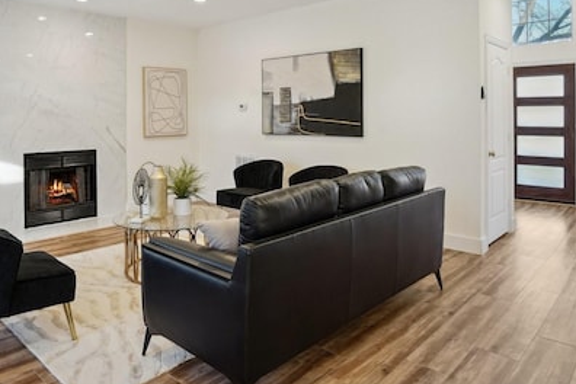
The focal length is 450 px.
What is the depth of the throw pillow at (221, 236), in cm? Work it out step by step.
Endpoints: (198, 229), (239, 229)
Real size ~ 21.7 cm
Size in pixels = 239 - 198 = 41 px
Distance = focal length * real size / size in pixels = 450 * 21.7 / 41 = 238.2 cm
